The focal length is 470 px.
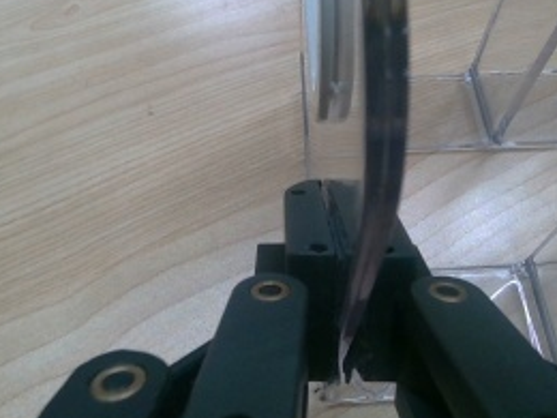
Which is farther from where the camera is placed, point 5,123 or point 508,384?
point 5,123

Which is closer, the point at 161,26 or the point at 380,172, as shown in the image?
the point at 380,172

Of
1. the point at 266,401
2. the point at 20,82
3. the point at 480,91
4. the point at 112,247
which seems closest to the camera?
the point at 266,401

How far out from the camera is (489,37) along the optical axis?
231mm

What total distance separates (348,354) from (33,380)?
129mm

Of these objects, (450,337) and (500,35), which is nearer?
(450,337)

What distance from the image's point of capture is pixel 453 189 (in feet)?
0.62

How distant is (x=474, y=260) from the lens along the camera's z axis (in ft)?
0.57

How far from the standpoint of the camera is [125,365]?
6.3 cm

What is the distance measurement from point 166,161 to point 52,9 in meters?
0.13

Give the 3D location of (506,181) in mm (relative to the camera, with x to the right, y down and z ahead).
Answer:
(95, -12, 190)

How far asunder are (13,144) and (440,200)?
0.620ft

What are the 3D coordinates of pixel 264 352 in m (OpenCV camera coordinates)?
(-0.002, 0.020, 0.063)

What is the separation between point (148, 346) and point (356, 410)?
0.08 metres

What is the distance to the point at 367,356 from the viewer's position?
0.09 m

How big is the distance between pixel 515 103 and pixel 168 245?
0.546 feet

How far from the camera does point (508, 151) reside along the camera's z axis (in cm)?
19.7

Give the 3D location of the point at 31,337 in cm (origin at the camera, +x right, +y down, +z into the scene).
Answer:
(-8.9, 4.7, 17.0)

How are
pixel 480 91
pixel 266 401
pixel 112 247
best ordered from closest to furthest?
1. pixel 266 401
2. pixel 112 247
3. pixel 480 91

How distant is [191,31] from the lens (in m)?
0.24

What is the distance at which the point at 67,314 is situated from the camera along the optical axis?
174 millimetres

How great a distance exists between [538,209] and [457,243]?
3.8 cm

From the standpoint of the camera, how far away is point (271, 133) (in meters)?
0.21
